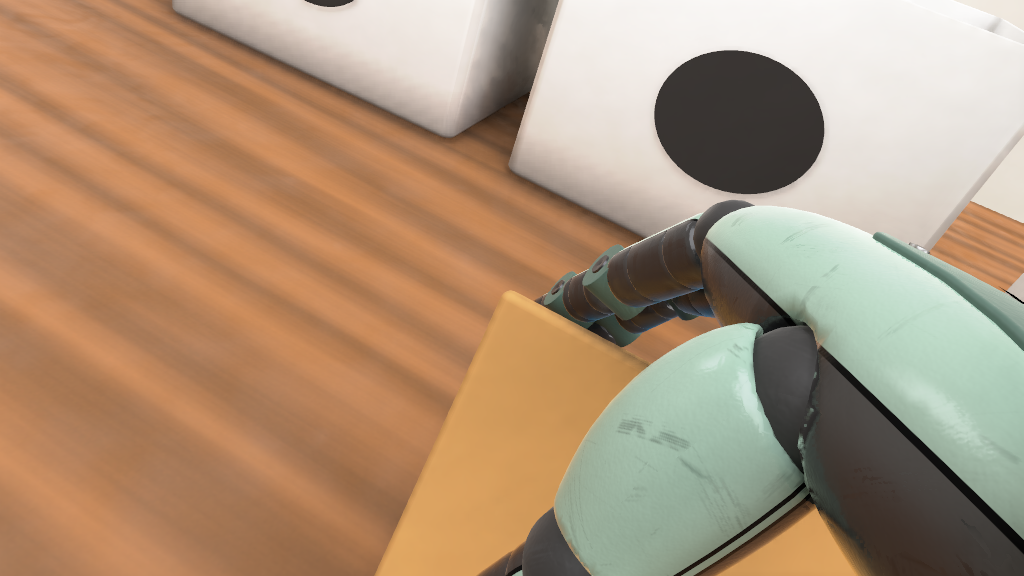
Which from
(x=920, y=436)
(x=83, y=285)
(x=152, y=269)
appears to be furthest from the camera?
(x=152, y=269)

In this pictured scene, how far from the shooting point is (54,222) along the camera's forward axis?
1.097 ft

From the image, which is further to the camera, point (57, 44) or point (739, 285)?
point (57, 44)

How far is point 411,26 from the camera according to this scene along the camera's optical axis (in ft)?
1.66

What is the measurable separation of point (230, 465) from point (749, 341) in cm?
23.6

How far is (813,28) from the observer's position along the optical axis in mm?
390

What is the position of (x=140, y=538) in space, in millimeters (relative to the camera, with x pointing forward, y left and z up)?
(224, 130, -88)

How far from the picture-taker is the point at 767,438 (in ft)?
0.23

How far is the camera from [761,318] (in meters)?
0.09

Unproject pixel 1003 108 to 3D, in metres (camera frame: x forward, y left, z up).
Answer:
(0.368, -0.282, 0.103)

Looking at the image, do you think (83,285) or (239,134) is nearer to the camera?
(83,285)

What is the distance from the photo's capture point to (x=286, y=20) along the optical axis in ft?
1.79

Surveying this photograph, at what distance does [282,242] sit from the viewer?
0.37 m

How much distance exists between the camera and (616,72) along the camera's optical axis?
17.83 inches

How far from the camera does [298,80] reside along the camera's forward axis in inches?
21.81

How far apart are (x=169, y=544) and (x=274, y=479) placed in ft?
0.14

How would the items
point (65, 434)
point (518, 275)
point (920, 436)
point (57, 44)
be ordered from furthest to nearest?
point (57, 44) > point (518, 275) > point (65, 434) > point (920, 436)

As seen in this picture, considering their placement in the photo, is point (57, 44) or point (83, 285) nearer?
point (83, 285)

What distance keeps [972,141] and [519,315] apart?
36.7cm

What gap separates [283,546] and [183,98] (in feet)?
1.22

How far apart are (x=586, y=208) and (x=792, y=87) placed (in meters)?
0.17

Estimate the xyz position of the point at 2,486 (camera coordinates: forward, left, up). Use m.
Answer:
(0.225, 0.179, -0.070)

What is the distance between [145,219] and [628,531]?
0.36 meters
